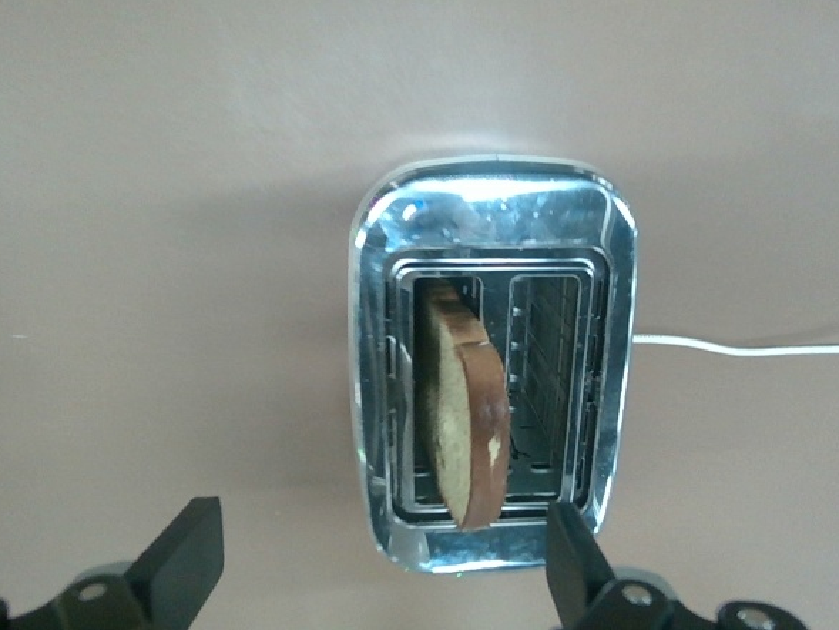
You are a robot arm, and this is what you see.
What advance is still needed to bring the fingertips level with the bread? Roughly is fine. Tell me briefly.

98 millimetres in the pointing direction.

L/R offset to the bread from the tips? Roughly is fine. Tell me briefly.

From here, 28 millimetres right.

